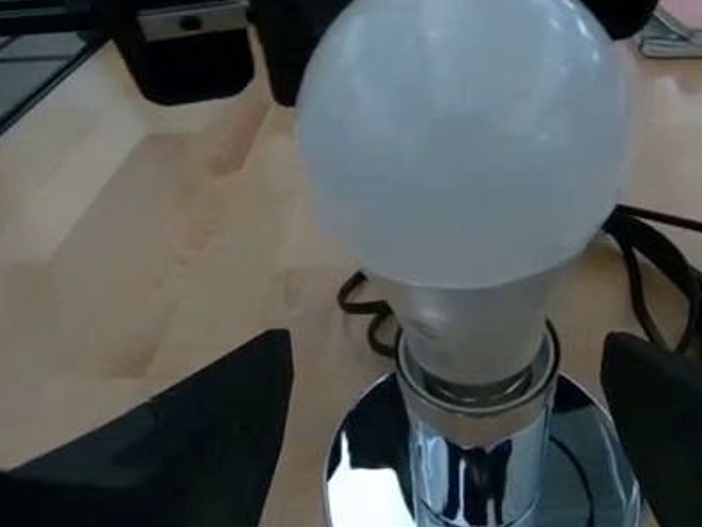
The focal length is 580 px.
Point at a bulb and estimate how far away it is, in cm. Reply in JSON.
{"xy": [465, 98], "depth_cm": 7.6}
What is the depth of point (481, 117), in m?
0.08
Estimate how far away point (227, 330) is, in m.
0.26
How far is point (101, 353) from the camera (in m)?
0.25
